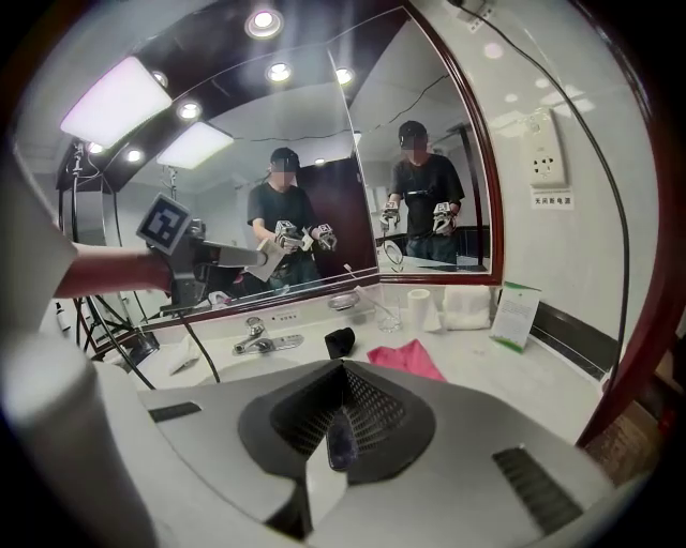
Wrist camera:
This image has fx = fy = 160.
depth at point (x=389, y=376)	0.083 meters
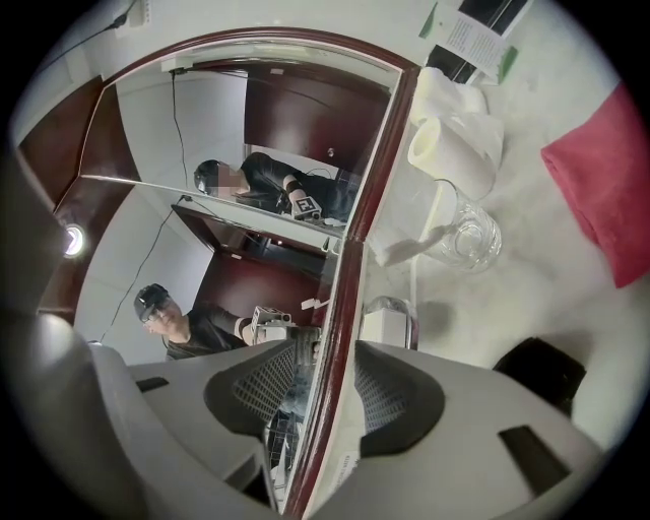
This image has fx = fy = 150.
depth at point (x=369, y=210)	0.228 meters
